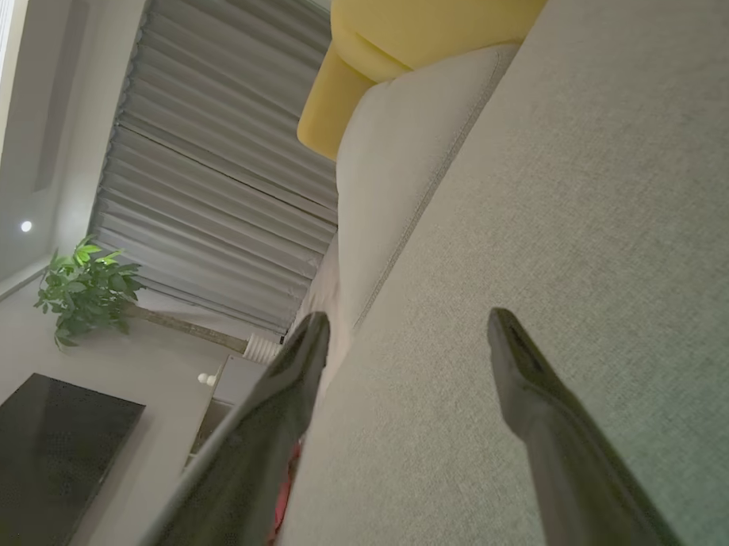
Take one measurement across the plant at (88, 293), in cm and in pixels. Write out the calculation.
Actual size ≈ 80.1 cm
Edges: (69, 347), (104, 252)
Size in the image = √((104 − 69)² + (347 − 252)²) = 101 px
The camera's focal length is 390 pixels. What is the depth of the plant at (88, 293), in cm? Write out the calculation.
Distance = focal length × actual size / size in the image = 390 × 80.1 / 101 = 309.3 cm
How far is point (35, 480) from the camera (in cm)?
201.7
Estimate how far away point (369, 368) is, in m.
0.38
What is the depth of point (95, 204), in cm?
355.3
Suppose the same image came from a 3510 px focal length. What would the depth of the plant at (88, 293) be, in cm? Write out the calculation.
Distance = focal length × actual size / size in the image = 3510 × 80.1 / 101 = 2783.7 cm
